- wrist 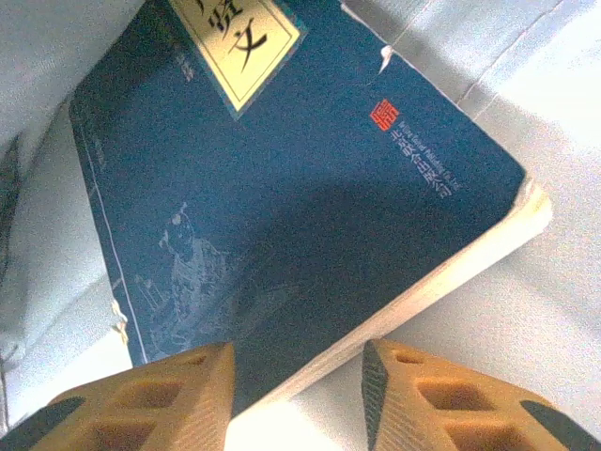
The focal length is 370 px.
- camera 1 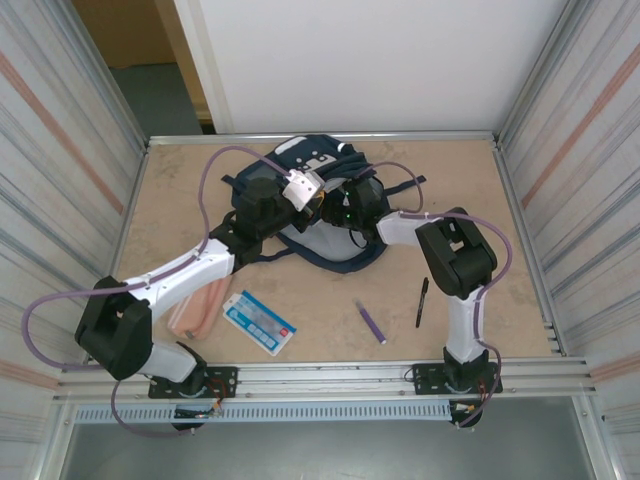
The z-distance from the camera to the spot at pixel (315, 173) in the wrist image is 93 mm.
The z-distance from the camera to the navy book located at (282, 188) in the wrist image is 99 mm.
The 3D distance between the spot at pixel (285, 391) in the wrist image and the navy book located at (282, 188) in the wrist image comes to 53 mm.
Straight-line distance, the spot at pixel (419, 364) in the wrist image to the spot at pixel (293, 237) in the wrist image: 42 mm.
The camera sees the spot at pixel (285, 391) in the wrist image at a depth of 94 mm.
